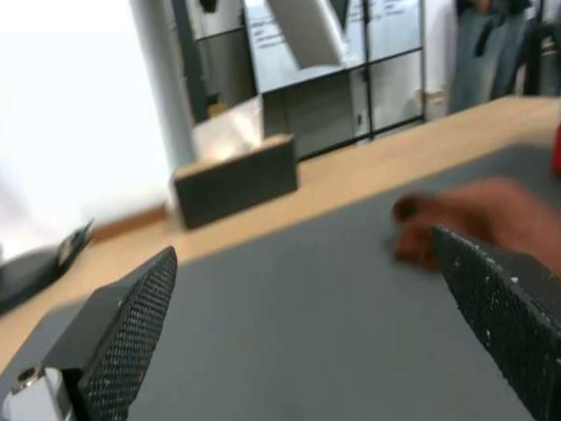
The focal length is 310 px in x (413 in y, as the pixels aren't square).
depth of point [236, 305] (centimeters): 30.3
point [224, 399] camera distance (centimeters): 22.2
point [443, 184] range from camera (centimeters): 46.5
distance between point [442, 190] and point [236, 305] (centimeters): 32.9
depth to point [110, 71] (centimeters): 59.1
